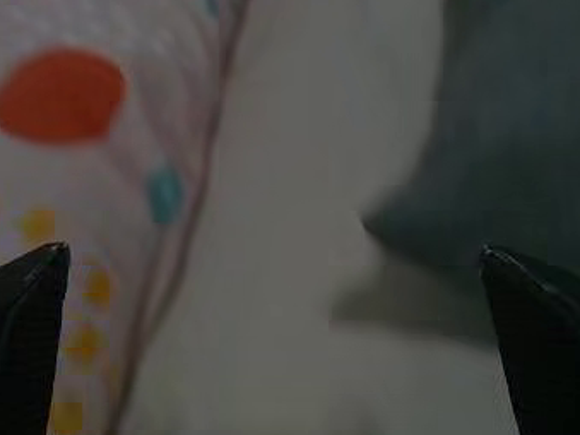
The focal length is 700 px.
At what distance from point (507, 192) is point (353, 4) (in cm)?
27.5

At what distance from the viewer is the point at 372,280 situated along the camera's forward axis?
0.354m

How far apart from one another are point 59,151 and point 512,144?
184mm

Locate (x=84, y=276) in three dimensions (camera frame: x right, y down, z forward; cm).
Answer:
(-8.6, 2.5, 28.4)

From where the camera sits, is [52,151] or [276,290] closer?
[52,151]

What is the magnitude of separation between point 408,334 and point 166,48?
18.4 cm

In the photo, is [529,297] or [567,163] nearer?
[529,297]

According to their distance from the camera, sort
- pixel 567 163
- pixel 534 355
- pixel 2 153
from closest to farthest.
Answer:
pixel 534 355, pixel 567 163, pixel 2 153

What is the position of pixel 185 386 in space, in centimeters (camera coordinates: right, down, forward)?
(-5.1, 8.1, 33.6)

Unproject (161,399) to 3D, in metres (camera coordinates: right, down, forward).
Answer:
(-0.062, 0.087, 0.334)

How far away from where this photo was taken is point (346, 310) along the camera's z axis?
347 millimetres

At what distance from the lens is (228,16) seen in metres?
0.399

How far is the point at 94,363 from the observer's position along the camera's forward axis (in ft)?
0.934

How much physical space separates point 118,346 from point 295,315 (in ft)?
0.301

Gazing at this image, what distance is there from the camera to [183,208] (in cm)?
34.6

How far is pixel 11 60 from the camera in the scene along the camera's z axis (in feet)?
1.023

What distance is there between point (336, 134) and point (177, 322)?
0.142 metres

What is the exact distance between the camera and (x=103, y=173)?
303 millimetres

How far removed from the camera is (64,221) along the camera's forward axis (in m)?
0.284

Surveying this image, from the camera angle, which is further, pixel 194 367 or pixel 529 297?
pixel 194 367

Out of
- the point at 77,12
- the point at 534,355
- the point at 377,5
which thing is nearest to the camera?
the point at 534,355

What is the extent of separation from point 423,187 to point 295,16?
0.258 meters

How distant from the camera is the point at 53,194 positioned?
28.6cm
